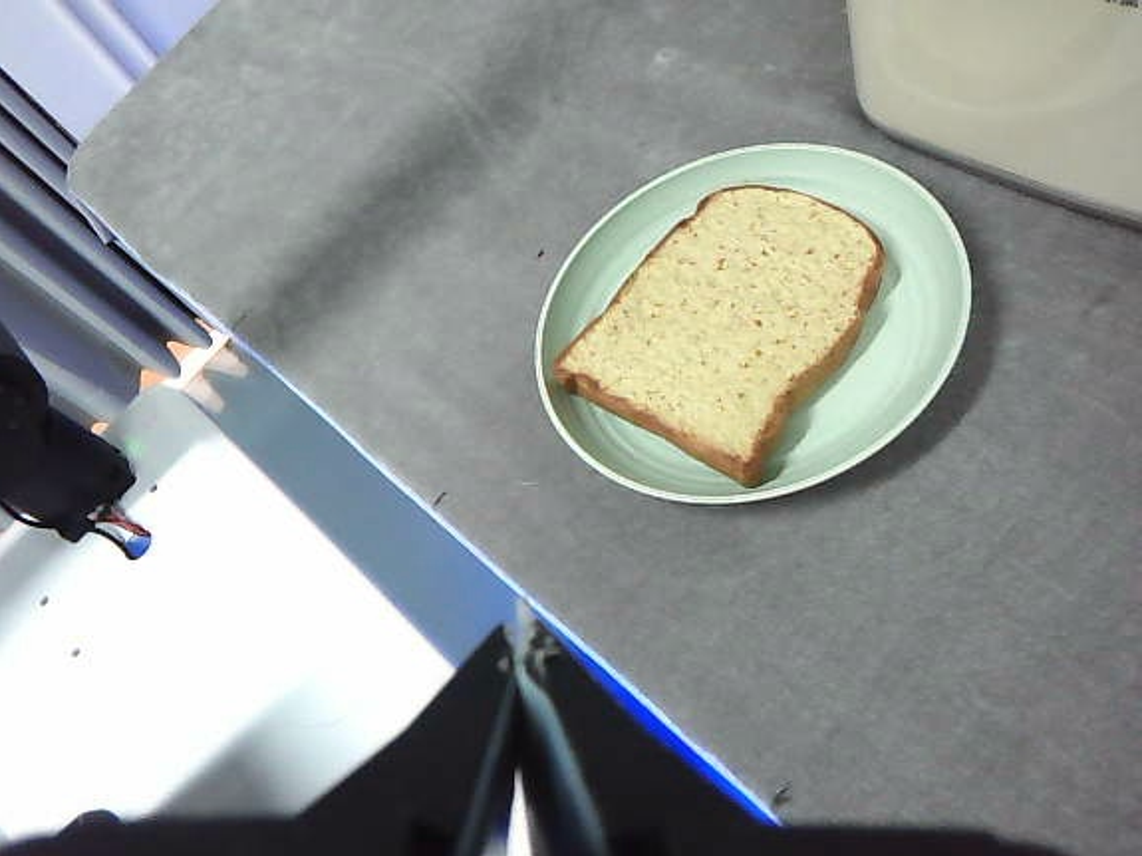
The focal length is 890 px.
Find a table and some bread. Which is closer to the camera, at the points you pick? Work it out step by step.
Table: pixel (366, 221), depth ≈ 58.6 cm
Bread: pixel (731, 322), depth ≈ 41.9 cm
Depths: 41.9 < 58.6
Closer: bread
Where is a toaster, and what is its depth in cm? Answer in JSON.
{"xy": [1003, 78], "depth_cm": 36.3}
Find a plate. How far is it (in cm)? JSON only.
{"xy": [906, 378], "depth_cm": 39.3}
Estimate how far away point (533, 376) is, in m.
0.48
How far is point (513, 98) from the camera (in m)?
0.58
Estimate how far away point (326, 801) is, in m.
0.08
